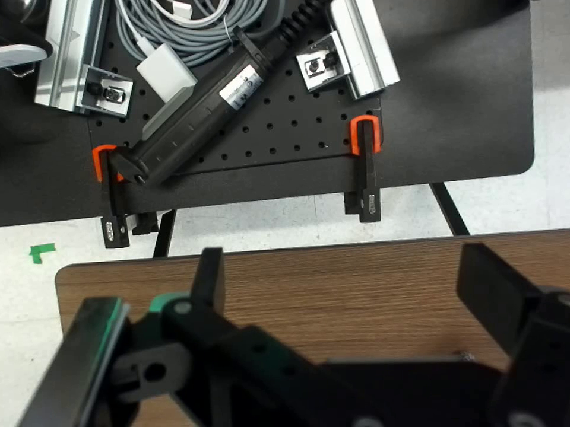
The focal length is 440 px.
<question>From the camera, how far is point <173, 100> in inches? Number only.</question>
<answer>17.1</answer>
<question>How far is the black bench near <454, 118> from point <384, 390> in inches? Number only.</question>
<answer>17.1</answer>
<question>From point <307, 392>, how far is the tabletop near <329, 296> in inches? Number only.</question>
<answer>17.0</answer>
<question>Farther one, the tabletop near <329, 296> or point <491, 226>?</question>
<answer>point <491, 226></answer>
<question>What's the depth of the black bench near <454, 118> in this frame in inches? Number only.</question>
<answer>18.4</answer>
